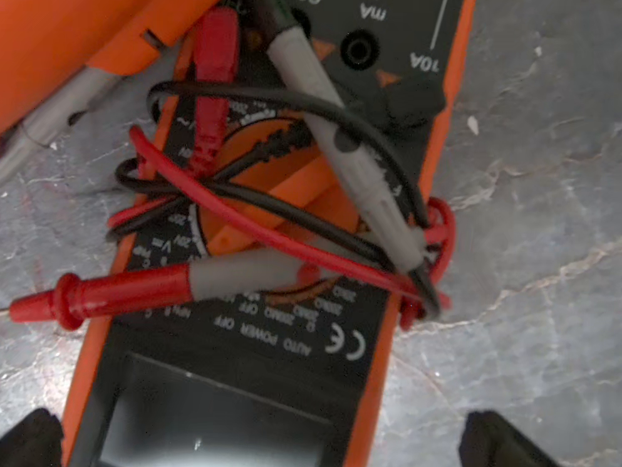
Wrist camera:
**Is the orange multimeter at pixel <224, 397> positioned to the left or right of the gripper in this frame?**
left

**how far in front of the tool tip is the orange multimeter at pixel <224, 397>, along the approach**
1.3 centimetres

